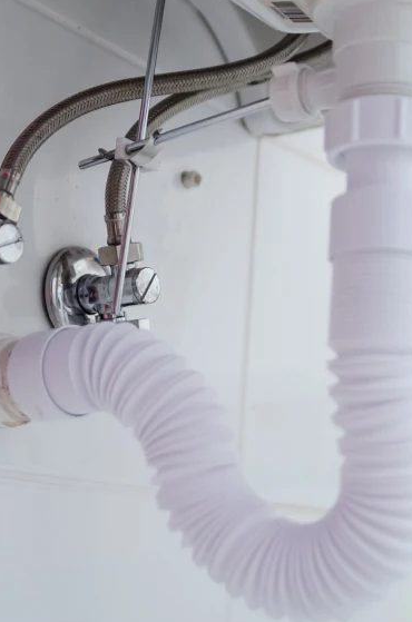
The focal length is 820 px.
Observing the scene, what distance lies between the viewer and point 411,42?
19.7 inches

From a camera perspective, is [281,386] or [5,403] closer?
[5,403]

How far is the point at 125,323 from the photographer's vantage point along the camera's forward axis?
0.59m

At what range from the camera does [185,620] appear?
794 millimetres

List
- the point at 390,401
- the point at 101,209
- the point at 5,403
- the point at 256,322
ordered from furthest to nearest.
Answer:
the point at 256,322 > the point at 101,209 > the point at 5,403 > the point at 390,401

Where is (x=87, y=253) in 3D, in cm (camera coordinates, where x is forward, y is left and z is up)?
(71, 10, 5)

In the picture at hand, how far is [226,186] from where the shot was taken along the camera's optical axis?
0.88 meters

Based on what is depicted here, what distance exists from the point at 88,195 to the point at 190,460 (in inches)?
12.0

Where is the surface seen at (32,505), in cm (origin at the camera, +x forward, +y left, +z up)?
(67, 14, -16)

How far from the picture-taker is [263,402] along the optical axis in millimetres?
890

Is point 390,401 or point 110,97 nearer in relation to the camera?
point 390,401

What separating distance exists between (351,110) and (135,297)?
0.23 m

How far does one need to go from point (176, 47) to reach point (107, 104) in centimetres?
19

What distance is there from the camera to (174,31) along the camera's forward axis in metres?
0.82

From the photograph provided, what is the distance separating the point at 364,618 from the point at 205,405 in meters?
0.60

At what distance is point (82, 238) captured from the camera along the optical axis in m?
0.73

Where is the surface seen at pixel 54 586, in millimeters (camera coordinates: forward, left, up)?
(685, 126, -228)

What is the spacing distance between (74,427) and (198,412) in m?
0.21

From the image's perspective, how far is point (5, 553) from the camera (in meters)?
0.65

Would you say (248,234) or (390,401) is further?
(248,234)

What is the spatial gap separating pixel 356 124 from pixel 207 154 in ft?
1.23

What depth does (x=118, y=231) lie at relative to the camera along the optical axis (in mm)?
653

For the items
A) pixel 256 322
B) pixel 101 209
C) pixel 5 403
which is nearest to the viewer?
pixel 5 403
